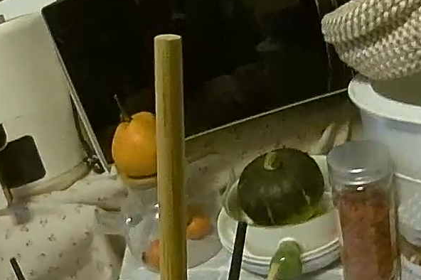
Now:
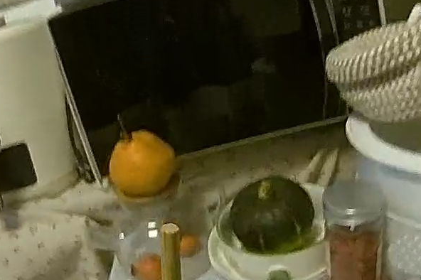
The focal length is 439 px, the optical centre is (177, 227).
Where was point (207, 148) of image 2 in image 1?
[214, 128]
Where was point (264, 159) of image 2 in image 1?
[274, 137]
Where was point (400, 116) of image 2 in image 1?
[400, 70]
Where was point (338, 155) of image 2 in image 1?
[349, 128]
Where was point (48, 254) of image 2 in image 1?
[59, 246]
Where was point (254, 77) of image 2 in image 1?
[259, 57]
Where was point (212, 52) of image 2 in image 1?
[209, 29]
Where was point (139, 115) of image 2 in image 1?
[144, 100]
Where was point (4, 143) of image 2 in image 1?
[10, 137]
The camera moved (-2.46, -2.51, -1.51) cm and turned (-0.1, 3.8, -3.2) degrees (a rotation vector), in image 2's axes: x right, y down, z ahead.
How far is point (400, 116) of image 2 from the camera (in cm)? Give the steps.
In image 1: (400, 70)
Lens distortion: too large to triangulate
Depth ≈ 36.1 cm
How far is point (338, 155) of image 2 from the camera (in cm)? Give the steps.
In image 1: (349, 128)
Lens distortion: too large to triangulate
Depth ≈ 64.4 cm
